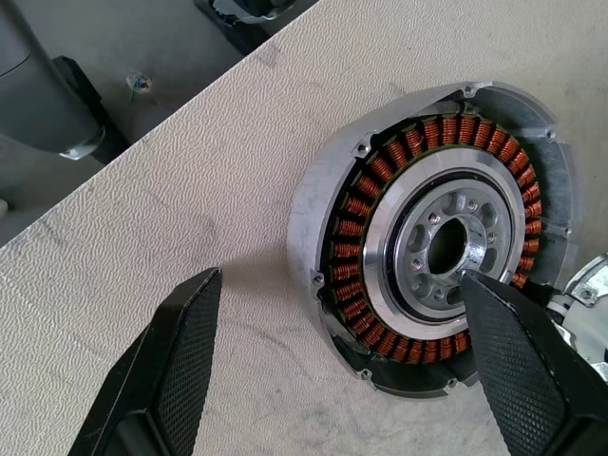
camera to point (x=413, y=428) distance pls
14.9 centimetres
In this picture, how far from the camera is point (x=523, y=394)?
7.2 centimetres
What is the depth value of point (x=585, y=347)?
11.7 centimetres
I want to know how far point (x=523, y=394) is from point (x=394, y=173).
5.7 centimetres
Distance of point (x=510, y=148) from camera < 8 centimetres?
no
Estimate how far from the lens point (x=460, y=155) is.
10.4 centimetres
